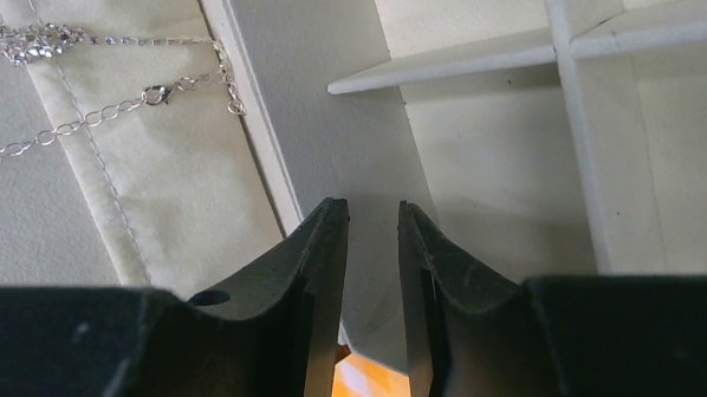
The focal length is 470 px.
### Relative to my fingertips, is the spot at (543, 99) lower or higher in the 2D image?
Higher.

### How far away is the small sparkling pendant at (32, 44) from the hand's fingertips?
10.7cm.

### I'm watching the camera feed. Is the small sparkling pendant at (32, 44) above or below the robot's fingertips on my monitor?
Above.

